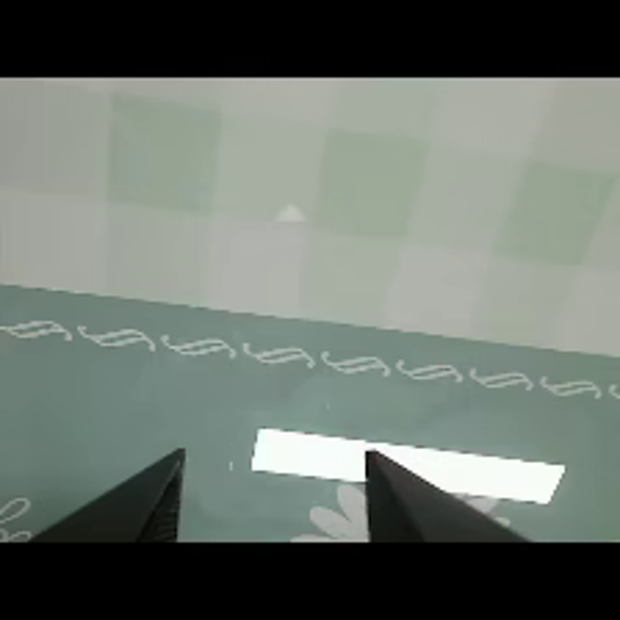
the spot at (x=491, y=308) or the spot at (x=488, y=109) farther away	spot at (x=491, y=308)
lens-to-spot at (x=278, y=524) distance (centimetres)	33.1
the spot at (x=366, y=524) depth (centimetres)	33.5
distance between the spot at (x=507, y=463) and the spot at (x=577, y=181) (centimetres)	14.2
